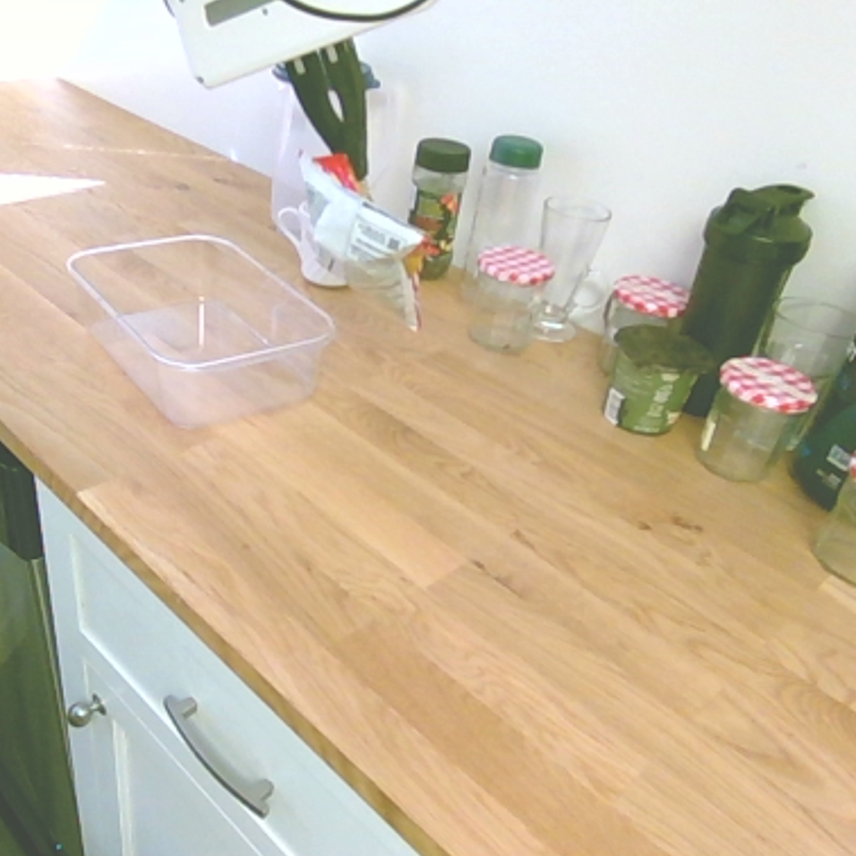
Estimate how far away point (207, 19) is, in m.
0.66
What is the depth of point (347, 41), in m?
0.65
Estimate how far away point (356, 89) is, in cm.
67.6
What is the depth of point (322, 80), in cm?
66.5
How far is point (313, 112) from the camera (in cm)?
68.2
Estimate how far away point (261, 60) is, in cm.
66.5
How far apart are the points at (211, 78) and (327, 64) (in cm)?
9.4
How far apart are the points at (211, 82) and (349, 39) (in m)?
0.11
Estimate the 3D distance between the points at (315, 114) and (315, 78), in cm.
2.6
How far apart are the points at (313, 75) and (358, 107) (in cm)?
4.1
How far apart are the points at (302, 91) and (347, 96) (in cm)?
3.6
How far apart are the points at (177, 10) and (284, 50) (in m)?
0.09
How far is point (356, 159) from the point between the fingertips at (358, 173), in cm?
1.8
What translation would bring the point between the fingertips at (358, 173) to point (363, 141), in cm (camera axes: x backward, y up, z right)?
1.8, 1.8, 0.3
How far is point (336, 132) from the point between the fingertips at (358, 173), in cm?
3.8
